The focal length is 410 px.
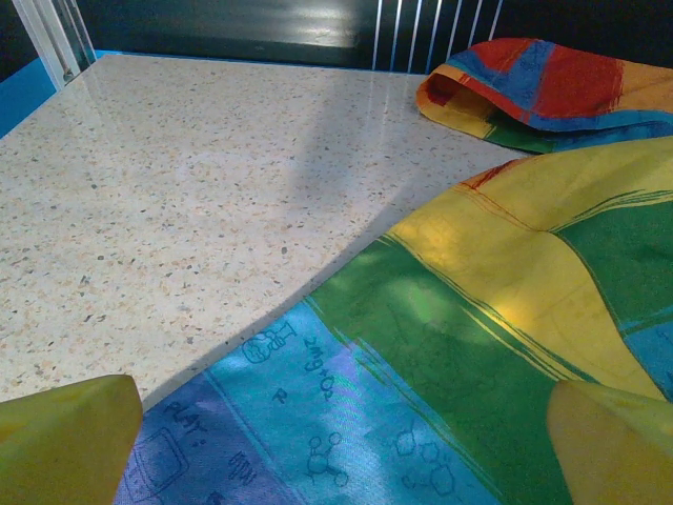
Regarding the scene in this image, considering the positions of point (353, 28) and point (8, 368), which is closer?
point (8, 368)

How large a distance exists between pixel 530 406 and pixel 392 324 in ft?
0.208

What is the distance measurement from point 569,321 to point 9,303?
0.260m

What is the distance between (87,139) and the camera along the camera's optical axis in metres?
0.300

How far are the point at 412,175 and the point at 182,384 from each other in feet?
0.641

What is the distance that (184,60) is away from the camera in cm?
40.1

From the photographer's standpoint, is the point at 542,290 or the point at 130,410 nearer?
the point at 130,410

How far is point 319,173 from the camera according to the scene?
280mm

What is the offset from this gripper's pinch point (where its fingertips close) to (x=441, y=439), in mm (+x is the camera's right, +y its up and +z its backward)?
(39, -37, -62)

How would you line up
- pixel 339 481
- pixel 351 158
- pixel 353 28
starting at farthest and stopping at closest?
1. pixel 353 28
2. pixel 351 158
3. pixel 339 481

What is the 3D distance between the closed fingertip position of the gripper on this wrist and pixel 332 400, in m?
0.077

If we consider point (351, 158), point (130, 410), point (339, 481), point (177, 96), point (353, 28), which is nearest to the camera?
point (130, 410)

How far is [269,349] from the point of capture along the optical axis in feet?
0.596

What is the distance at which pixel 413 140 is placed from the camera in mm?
314

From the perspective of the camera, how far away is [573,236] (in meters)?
0.187

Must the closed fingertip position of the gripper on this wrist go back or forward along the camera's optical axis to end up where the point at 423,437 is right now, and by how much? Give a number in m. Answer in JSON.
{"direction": "forward", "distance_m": 0.063}

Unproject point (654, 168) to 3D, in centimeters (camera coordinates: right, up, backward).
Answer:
(15.6, 4.1, -19.9)

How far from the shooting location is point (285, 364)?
177 millimetres

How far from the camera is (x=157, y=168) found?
277mm

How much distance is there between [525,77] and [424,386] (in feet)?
1.030

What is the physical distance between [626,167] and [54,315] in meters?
0.291

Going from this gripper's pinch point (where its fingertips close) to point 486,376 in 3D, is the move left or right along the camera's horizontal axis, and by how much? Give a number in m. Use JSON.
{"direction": "right", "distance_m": 0.061}

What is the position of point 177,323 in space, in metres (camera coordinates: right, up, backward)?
(-0.076, -0.034, -0.193)

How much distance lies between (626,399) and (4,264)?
0.886 ft

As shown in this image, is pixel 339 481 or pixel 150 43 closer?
pixel 339 481

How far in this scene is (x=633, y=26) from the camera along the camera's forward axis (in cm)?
38.3

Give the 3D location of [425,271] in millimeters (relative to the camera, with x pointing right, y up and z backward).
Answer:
(43, -10, -197)
